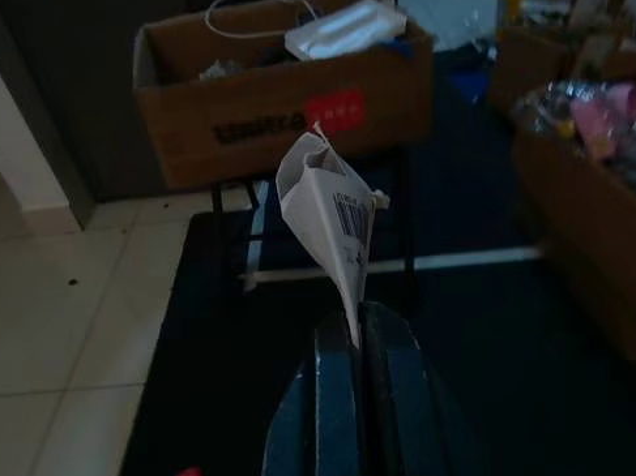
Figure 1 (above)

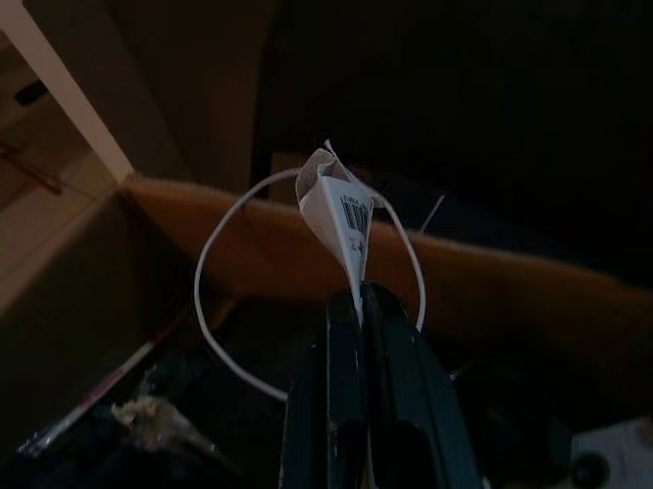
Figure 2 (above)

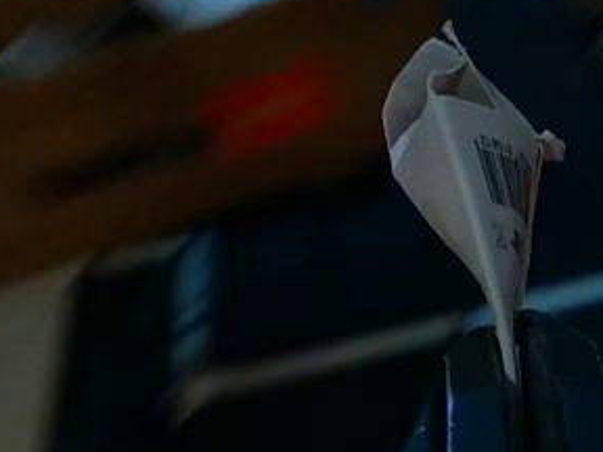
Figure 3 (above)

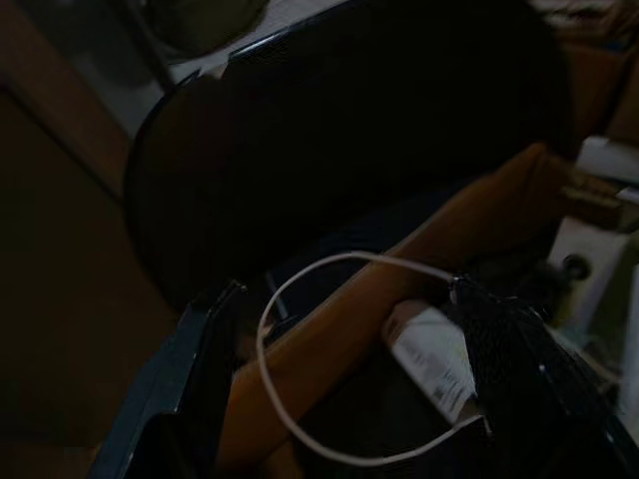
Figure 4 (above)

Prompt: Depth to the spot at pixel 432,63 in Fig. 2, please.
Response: The depth is 0.273 m.

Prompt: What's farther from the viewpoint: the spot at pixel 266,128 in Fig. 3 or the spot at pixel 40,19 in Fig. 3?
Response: It would be the spot at pixel 40,19 in Fig. 3.

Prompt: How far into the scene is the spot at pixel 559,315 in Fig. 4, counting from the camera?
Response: 0.385 m.

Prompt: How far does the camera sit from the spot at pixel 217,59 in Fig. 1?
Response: Its depth is about 1.074 m.

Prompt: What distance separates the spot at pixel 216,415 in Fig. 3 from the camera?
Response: It's roughly 1.139 m from the lens.

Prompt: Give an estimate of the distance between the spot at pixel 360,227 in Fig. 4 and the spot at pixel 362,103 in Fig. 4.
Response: Just about 0.110 m.

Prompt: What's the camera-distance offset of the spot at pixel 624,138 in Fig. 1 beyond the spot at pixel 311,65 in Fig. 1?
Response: The spot at pixel 624,138 in Fig. 1 is 0.123 m farther back.

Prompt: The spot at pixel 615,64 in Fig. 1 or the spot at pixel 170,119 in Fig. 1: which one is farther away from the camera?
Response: Probably the spot at pixel 615,64 in Fig. 1.

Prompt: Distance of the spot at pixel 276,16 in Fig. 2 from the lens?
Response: Its depth is about 0.329 m.

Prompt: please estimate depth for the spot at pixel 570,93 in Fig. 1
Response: Somewhere near 0.988 m.

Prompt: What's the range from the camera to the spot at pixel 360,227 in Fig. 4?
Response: Around 0.378 m.

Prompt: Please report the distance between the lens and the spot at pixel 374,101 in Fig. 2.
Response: It's roughly 0.309 m from the lens.

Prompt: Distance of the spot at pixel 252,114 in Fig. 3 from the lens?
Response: The camera is 0.736 m from the spot at pixel 252,114 in Fig. 3.

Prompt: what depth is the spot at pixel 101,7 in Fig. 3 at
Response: Estimated at 0.958 m.

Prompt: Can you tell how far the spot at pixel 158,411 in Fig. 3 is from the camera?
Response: I'd estimate 1.171 m.

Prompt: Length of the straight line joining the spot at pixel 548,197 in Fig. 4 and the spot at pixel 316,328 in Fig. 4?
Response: About 0.259 m, straight-line.

